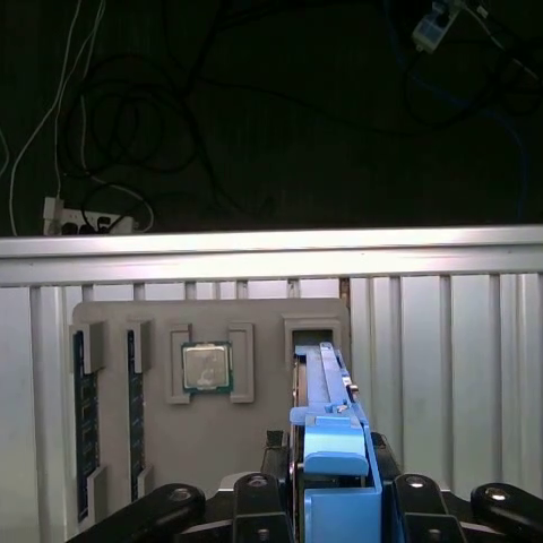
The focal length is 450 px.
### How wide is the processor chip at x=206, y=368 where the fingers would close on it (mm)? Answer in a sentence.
Side to side, the width of the processor chip at x=206, y=368 is about 35 mm.

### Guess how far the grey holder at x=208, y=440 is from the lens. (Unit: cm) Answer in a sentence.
The grey holder at x=208, y=440 is at a depth of 34.2 cm.

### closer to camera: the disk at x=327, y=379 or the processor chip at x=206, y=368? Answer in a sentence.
Depth-wise, of the disk at x=327, y=379 and the processor chip at x=206, y=368, the nearer is the disk.

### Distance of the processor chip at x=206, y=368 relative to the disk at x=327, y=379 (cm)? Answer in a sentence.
The distance of the disk at x=327, y=379 from the processor chip at x=206, y=368 is about 16.3 cm.

